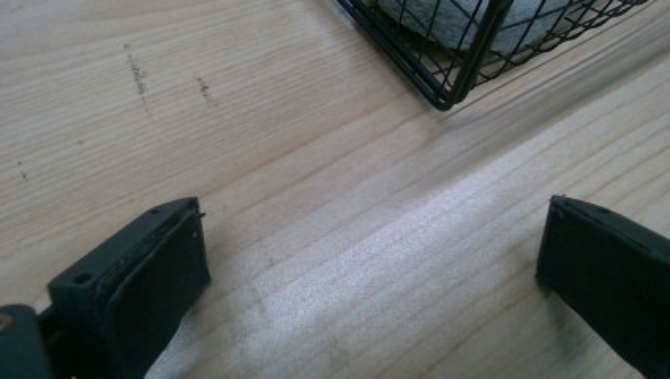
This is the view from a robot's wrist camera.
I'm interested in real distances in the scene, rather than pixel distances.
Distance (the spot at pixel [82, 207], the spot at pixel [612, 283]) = 14 cm.
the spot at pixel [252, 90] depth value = 13 cm.
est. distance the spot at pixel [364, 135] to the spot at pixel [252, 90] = 5 cm.
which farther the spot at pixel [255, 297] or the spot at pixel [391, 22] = The spot at pixel [391, 22].
